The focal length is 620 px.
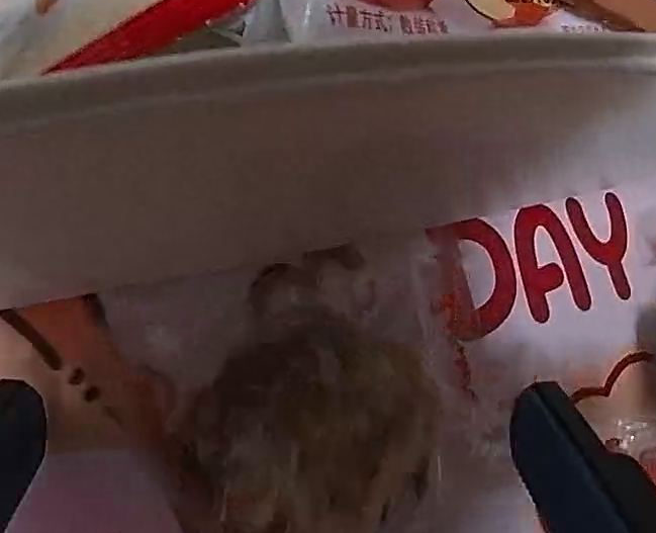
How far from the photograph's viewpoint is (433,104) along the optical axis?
6.9 cm

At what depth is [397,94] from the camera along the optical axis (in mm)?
63

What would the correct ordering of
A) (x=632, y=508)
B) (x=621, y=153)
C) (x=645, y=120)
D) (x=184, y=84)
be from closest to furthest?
(x=184, y=84)
(x=632, y=508)
(x=645, y=120)
(x=621, y=153)

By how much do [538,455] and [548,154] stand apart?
0.177 ft

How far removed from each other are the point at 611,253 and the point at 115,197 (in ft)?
0.471

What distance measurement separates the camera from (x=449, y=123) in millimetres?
77

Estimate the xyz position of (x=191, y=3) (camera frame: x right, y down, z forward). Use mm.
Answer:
(-25, -49, 107)

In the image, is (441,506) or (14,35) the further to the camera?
(441,506)

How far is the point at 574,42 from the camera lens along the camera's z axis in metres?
0.064

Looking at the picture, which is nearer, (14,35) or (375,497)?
(14,35)

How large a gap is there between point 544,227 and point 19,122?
0.144 metres

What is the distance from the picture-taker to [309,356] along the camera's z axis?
0.134 metres

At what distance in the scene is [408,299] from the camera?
0.476ft

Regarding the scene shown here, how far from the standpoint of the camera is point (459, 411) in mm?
140

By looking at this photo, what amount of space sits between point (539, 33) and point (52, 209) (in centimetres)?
6.0

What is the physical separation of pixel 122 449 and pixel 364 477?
5.1 cm

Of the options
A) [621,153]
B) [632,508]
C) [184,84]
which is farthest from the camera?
[621,153]

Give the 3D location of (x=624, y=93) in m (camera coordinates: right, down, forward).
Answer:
(0.044, -0.024, 0.081)

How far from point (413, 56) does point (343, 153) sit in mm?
22

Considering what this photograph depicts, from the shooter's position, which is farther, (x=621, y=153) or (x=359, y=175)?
(x=621, y=153)

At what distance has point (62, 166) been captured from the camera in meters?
0.057

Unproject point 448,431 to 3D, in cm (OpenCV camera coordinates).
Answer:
(2.8, 3.8, 13.8)

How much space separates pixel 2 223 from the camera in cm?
6.8
